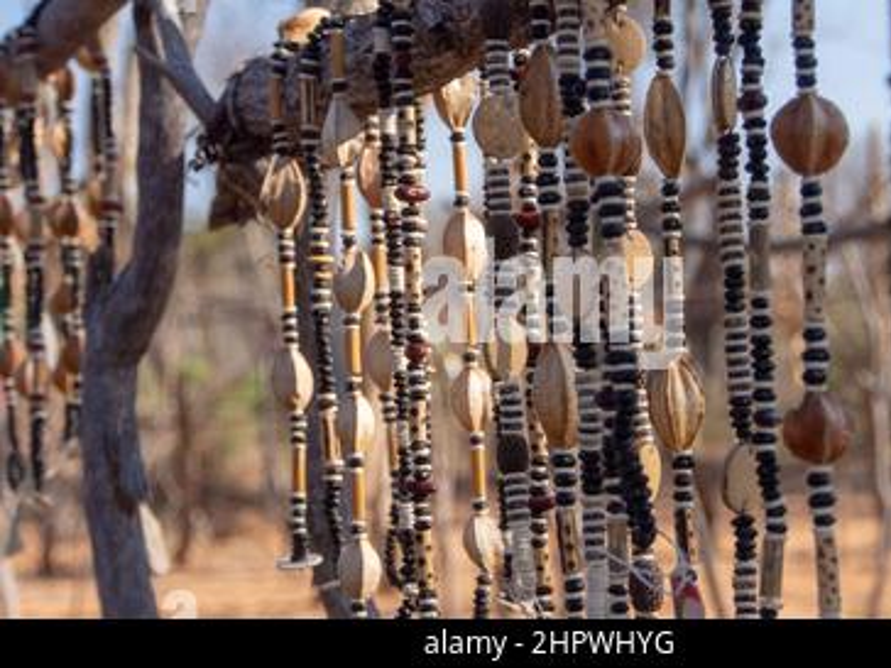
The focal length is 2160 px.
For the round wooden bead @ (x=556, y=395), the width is 0.020 metres.
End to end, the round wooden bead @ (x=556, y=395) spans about 0.050 metres.
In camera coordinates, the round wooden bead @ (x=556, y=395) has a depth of 1.051 metres.
